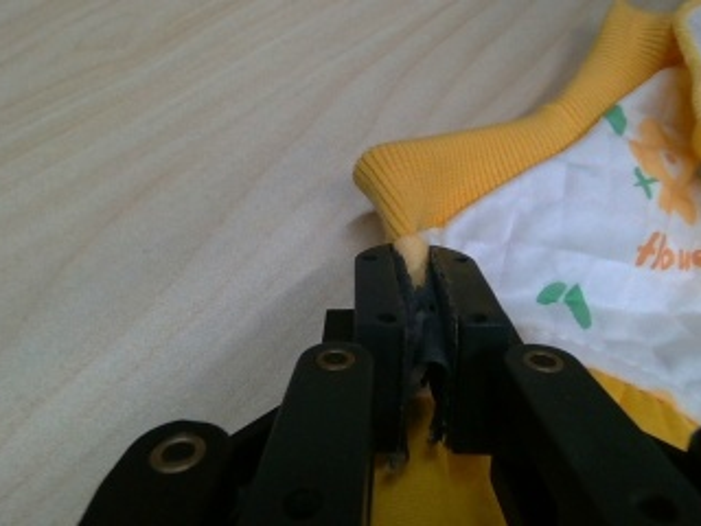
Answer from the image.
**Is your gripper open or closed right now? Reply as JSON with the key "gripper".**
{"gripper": "closed"}

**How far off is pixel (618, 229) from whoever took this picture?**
Approximately 0.098 meters.

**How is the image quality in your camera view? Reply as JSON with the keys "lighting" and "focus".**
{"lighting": "dim", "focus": "slightly soft"}

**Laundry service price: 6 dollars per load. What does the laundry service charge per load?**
6 dollars

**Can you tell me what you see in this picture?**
A black gripper is pinching a white and yellow piece of fabric with a printed pattern, which lies on a pale wood-grain surface.

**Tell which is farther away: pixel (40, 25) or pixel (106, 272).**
Pixel (40, 25).

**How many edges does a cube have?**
12 edges

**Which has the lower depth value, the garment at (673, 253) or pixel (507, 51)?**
The garment at (673, 253).

